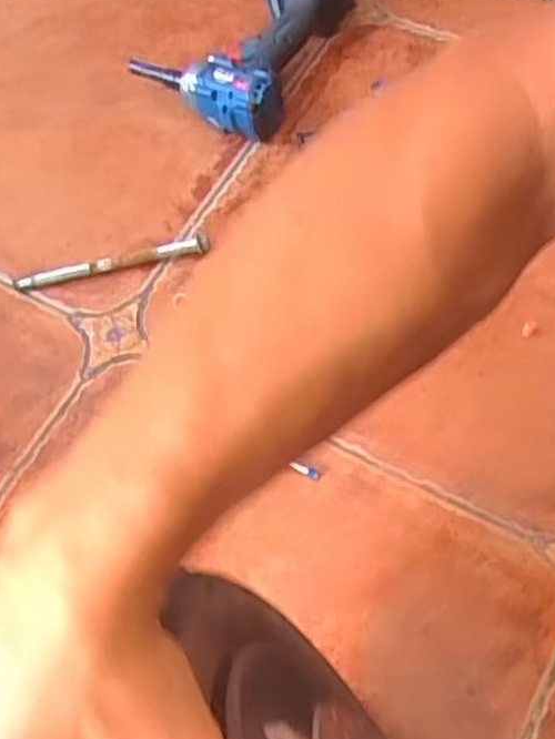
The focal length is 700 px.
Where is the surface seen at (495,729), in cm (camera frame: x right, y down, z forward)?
(16.6, 27.5, 50.2)

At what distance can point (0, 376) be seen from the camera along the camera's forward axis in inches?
27.90

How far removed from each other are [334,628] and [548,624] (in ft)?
0.565

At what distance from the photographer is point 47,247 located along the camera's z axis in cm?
76.4

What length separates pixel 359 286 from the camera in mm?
204

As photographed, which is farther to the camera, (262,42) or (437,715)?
(262,42)

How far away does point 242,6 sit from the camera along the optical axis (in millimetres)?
859

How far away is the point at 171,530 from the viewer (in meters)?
0.193

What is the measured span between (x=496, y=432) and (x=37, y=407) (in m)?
0.429

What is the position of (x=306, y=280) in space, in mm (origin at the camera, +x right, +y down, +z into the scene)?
(9, -26, 205)

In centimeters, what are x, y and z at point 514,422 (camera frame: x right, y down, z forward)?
(20.7, 4.6, 58.9)

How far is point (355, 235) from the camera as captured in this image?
206mm

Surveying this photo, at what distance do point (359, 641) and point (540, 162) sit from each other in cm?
44.2

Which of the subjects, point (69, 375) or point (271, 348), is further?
point (69, 375)

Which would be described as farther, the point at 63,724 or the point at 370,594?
the point at 370,594

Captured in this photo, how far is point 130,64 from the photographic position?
80.9 centimetres

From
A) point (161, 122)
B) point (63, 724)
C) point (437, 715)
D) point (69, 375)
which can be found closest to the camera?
point (63, 724)

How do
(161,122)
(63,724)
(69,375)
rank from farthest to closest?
(161,122)
(69,375)
(63,724)

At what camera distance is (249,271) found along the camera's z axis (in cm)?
20.8

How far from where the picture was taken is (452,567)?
55.8 centimetres

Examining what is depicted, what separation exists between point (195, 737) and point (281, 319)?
0.400 ft

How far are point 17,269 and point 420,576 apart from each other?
50.6 cm
